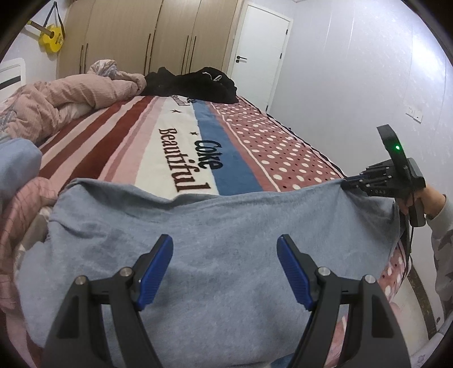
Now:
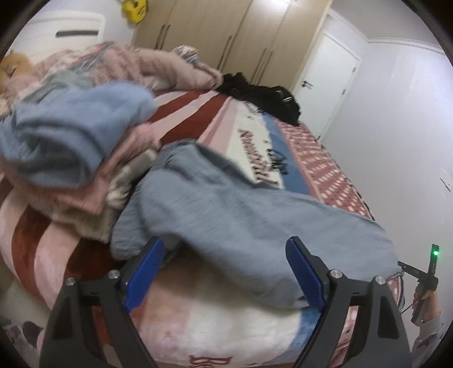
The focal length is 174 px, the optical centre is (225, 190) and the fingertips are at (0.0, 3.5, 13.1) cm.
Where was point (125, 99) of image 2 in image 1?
out of view
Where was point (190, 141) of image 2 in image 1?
[75, 181]
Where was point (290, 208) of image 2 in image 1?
[226, 222]
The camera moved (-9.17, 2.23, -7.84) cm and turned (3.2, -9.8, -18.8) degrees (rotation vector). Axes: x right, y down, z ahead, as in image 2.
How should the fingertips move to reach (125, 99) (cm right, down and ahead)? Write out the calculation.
In image 1: out of view, so can't triangulate
Depth by eye ~ 16.1 cm
Right of the camera ~ -12.0 cm
Down from the camera ~ -10.9 cm
From the fingertips = (right, down, depth) - fingertips = (-12.0, -10.9, 16.1) - (0.0, 3.5, 13.1) = (-12.0, -14.4, 3.0) cm
Would closing now pinch that exact spot? no
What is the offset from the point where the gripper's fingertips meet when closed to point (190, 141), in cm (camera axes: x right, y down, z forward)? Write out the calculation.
In image 1: (75, 181)
Lens distortion: too large to triangulate
Depth by eye ~ 27.2 cm
Right of the camera ~ -5.8 cm
Down from the camera ~ -8.0 cm
From the fingertips = (right, down, depth) - fingertips = (-5.8, -8.0, 27.2) - (0.0, 3.5, 13.1) = (-5.8, -11.5, 14.1) cm
Would closing now pinch that exact spot? no
